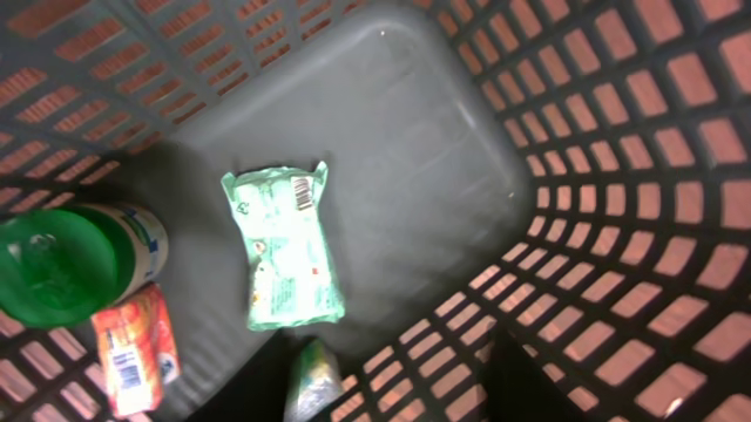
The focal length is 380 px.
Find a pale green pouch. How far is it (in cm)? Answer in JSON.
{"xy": [272, 194], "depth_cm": 27.7}
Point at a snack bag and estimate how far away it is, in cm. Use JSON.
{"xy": [136, 346], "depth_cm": 24.4}
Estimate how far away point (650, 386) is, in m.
0.165
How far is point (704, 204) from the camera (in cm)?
19.9
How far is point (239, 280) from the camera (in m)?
0.302
